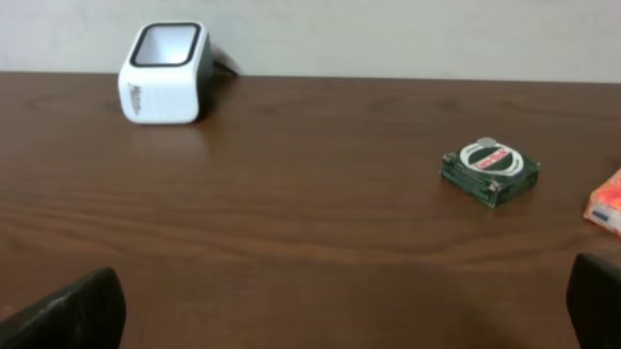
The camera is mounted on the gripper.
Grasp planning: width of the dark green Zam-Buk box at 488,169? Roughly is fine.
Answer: Around 7 centimeters across.
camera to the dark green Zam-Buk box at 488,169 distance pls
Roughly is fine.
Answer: Close to 38 centimeters.
